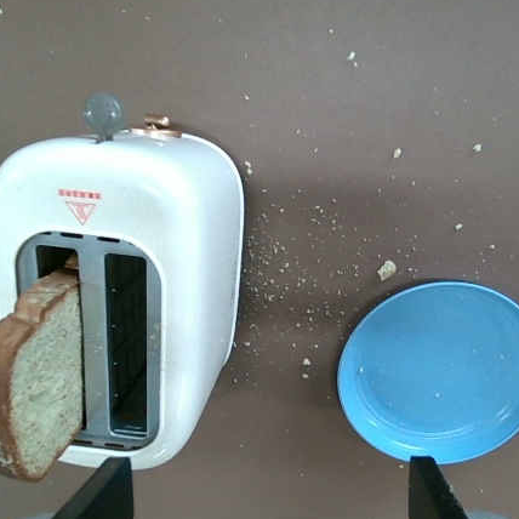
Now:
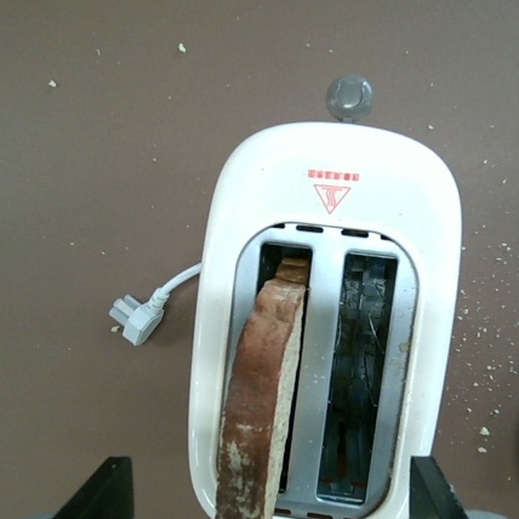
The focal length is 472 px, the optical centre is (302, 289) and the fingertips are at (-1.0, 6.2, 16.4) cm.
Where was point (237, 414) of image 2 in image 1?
out of view
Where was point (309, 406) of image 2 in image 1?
[94, 369]
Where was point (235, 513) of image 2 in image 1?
out of view
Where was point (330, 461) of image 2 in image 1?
[128, 402]
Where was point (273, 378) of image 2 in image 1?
[3, 374]
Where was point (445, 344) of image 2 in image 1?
[196, 321]
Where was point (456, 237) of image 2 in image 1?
[192, 240]
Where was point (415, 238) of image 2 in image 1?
[152, 245]
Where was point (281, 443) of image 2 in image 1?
[68, 398]
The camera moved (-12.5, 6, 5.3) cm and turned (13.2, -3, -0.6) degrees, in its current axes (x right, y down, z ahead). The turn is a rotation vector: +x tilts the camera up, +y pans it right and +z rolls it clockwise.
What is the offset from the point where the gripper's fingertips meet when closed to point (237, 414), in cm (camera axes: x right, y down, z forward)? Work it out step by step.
In image 1: out of view, so can't triangulate
Depth by eye ≈ 16.5 cm
Right of the camera = (x − centre x) × depth / focal length = (237 − 302) × 16.5 / 472 = -2.3 cm
Down from the camera = (y − centre y) × depth / focal length = (414 − 289) × 16.5 / 472 = 4.4 cm
Offset = (right, down, depth) − fingertips = (-2.3, 4.4, 16.5) − (-1.0, 6.2, 16.4) = (-1.3, -1.8, 0.1) cm
Between the fingers? no
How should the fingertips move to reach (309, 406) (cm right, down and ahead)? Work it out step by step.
In image 1: (94, 369)
Lens distortion: small
With the camera's turn undone = (94, 369) rotated by (-13.2, 3, 0.6) degrees = (109, 482)
Parallax in x = 109 − 309 = -200 px
Pixels from centre = 109 − 302 = -193 px
Depth = (focal length × move right − pixels from centre × move ahead) / parallax = (472 × (-12.5) − (-193) × 5.3) / (-200) = (-5900 − (-1022.9)) / (-200) = -4877.1 / (-200) = 24.4 cm
Right of the camera = (x − centre x) × depth / focal length = (309 − 302) × 24.4 / 472 = 0.4 cm
Down from the camera = (y − centre y) × depth / focal length = (406 − 289) × 24.4 / 472 = 6.0 cm
Offset = (right, down, depth) − fingertips = (0.4, 6.0, 24.4) − (-1.0, 6.2, 16.4) = (1.4, -0.2, 8.0) cm
Between the fingers? no
